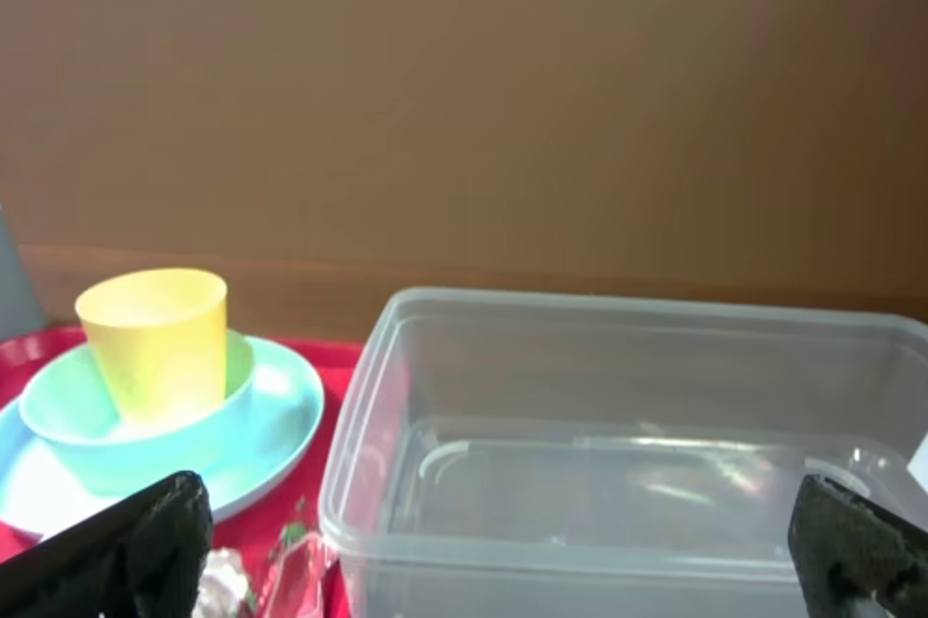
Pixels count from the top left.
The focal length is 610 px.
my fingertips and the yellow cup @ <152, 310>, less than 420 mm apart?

yes

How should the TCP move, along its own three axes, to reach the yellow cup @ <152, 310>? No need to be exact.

left by 20 cm; down by 8 cm; forward by 23 cm

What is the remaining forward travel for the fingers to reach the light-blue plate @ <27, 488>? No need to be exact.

17 cm

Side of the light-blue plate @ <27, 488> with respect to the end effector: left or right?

left

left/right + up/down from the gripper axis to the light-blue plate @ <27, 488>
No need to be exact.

left by 25 cm; down by 16 cm

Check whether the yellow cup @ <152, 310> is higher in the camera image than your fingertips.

yes

